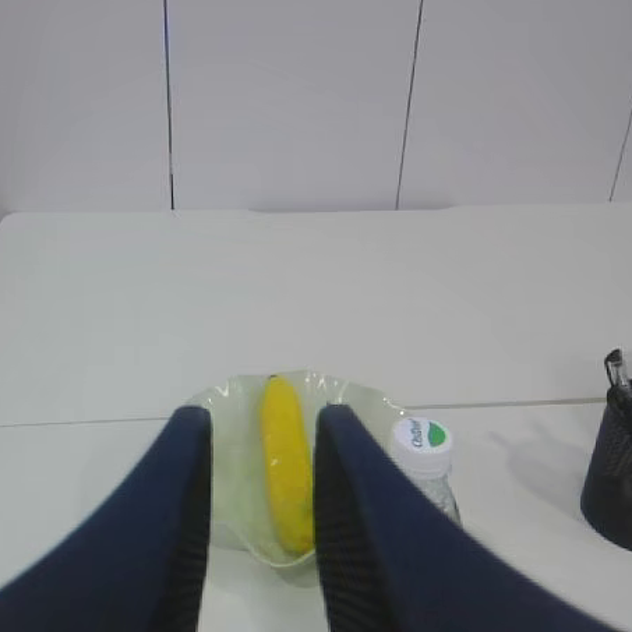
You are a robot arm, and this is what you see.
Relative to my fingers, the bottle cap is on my right.
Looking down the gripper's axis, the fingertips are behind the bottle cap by 19.0 centimetres.
